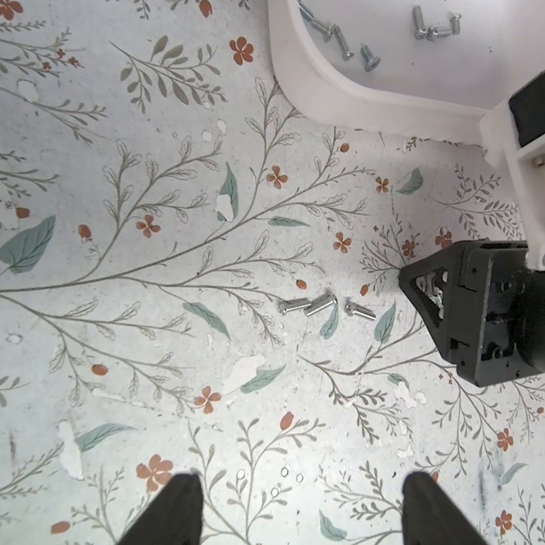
the small silver screw at column 354, row 308 sideways correction: Right 32 mm
forward gap from the fingertips along the gripper's axis to the small silver screw at column 354, row 308: 167 mm
